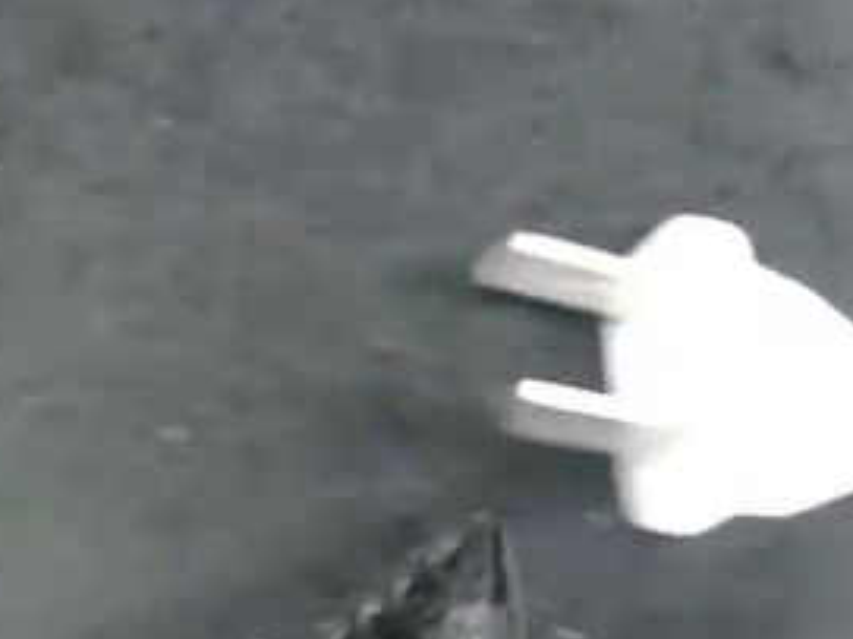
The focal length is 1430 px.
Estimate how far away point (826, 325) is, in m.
0.13
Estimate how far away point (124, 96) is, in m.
0.10
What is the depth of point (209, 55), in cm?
10.6
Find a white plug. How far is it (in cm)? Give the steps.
Position in the image: (753, 404)
Opposite edges: (737, 228), (764, 513)
Apparent size = √((764 − 737)² + (513 − 228)²) = 286 px
Actual size ≈ 2.6 cm
Depth = focal length × actual size ÷ apparent size = 1430 × 2.6 ÷ 286 = 13.0 cm
